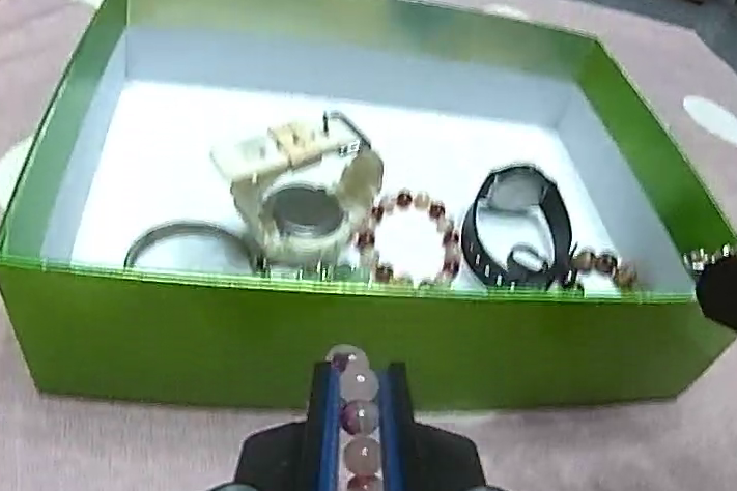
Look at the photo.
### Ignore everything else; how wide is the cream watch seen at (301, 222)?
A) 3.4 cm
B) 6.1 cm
B

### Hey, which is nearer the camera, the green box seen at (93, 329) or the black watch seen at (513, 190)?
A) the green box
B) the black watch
A

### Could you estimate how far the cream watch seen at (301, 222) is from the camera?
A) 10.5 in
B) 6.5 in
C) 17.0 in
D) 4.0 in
A

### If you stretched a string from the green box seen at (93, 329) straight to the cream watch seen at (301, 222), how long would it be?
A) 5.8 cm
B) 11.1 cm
B

